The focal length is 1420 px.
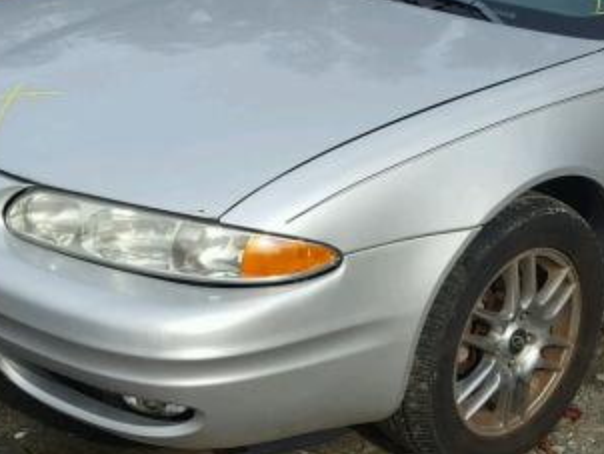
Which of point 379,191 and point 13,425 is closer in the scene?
point 379,191

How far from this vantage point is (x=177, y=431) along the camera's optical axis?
10.2ft

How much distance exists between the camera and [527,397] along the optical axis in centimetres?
369

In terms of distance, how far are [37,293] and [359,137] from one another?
0.78 meters

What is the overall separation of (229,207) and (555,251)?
962mm

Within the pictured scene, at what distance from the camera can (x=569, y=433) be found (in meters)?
3.94

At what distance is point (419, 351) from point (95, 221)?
0.80 metres

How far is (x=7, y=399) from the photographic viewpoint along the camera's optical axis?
3.89 meters

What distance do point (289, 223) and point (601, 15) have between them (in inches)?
53.2

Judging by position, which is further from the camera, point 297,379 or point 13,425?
point 13,425

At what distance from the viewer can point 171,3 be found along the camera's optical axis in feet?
13.3

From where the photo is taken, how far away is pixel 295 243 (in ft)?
9.85

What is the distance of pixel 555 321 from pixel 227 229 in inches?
43.4

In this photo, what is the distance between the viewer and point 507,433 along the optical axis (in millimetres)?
3641

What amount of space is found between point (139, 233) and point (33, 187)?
0.92 feet

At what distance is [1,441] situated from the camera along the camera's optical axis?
369 centimetres

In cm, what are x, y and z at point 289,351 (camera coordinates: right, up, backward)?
(-3, -26, -304)

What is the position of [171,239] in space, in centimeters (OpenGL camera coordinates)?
(-28, -2, -302)

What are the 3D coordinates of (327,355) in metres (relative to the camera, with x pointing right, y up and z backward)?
(0.05, -0.28, -3.10)

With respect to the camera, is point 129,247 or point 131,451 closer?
point 129,247

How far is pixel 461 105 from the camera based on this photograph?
3.36 metres
